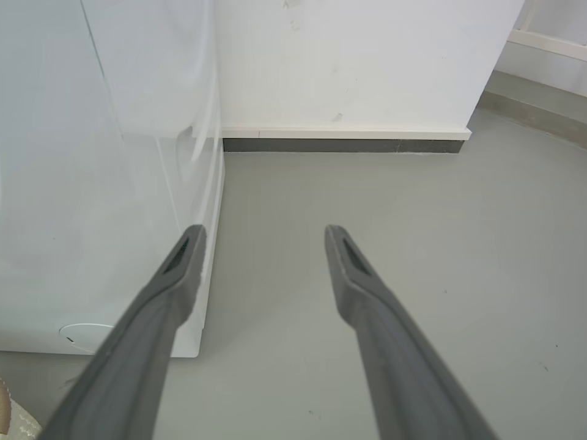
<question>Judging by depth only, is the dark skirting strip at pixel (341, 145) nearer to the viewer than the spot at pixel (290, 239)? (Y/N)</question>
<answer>N.</answer>
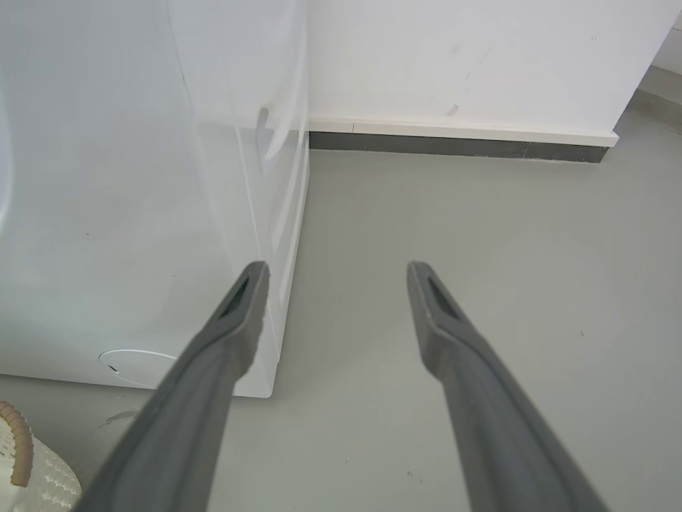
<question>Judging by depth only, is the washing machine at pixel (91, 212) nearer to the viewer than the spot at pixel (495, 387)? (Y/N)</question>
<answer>N.</answer>
